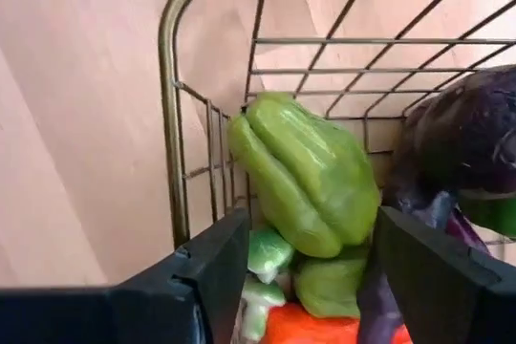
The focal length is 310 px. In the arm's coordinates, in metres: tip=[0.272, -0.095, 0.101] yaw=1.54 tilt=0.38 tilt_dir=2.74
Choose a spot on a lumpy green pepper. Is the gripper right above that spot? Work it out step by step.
Lumpy green pepper: pixel (304, 172)
Where the gripper would land: (286, 207)
Gap right in the picture ≈ 0.008 m
Gap up in the picture ≈ 0.017 m
Picture right, in the arm's axes = (cos(yaw), sin(yaw)) = (cos(1.54), sin(1.54)) = (0.031, 1.000)
Picture up, in the arm's axes = (-sin(yaw), cos(yaw)) = (-1.000, 0.031)
Move = gap right × picture right + gap up × picture up = 0.008 × (0.031, 1.000) + 0.017 × (-1.000, 0.031) = (-0.017, 0.009) m
Goal = tip + move = (0.272, -0.095) + (-0.017, 0.009) = (0.255, -0.086) m
Length of the move = √((-0.017)² + 0.009²) = 0.019 m
Lined up (within 0.02 m)? 0.019 < 0.02, so yes
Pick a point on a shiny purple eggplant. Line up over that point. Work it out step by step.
Shiny purple eggplant: pixel (500, 125)
Where the gripper would land: (286, 207)
Gap right in the picture ≈ 0.090 m
Gap up in the picture ≈ 0.039 m
Picture right, in the arm's axes = (cos(yaw), sin(yaw)) = (cos(1.54), sin(1.54)) = (0.031, 1.000)
Picture up, in the arm's axes = (-sin(yaw), cos(yaw)) = (-1.000, 0.031)
Move = gap right × picture right + gap up × picture up = 0.090 × (0.031, 1.000) + 0.039 × (-1.000, 0.031) = (-0.036, 0.091) m
Goal = tip + move = (0.272, -0.095) + (-0.036, 0.091) = (0.236, -0.004) m
Length of the move = √((-0.036)² + 0.091²) = 0.098 m
Already lined up (within 0.02 m)? 0.098 ≥ 0.02, so no
